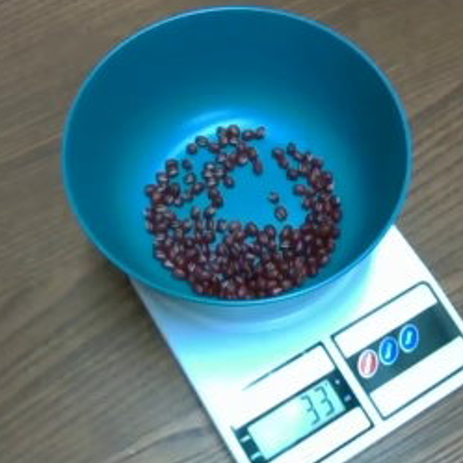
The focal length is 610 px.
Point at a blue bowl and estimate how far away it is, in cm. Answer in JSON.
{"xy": [246, 67], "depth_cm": 34.2}
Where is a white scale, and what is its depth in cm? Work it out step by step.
Location: (317, 369)
Edge pixels: (201, 397), (422, 264)
Size in the image = √((422 − 201)² + (397 − 264)²) = 258 px
Actual size ≈ 15.0 cm
Distance = focal length × actual size ÷ size in the image = 610 × 15.0 ÷ 258 = 35.5 cm
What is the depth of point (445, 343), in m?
0.348
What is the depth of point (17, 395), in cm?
34.6
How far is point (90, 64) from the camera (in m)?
0.429
